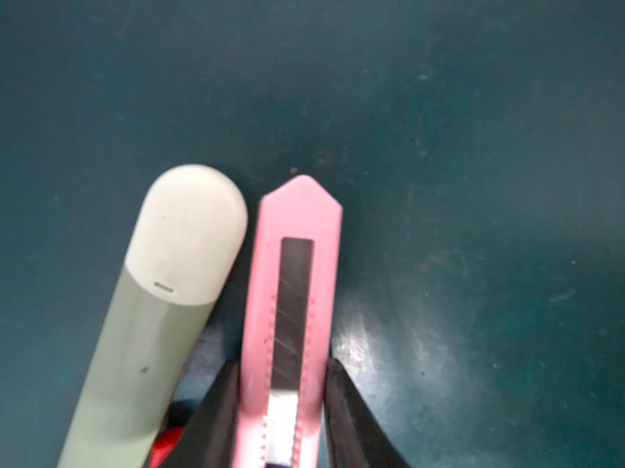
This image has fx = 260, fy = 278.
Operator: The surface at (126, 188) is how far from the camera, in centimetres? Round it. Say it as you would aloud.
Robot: Eight centimetres
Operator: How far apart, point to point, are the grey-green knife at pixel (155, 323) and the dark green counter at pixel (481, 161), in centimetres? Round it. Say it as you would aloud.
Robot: Eleven centimetres
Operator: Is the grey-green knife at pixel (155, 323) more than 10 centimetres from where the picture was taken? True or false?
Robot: False
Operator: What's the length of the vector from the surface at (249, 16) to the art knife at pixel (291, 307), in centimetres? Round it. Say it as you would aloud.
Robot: Eight centimetres
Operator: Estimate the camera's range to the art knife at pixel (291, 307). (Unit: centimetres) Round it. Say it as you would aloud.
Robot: Eight centimetres
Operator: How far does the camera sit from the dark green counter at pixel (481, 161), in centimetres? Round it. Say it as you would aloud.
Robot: Nine centimetres
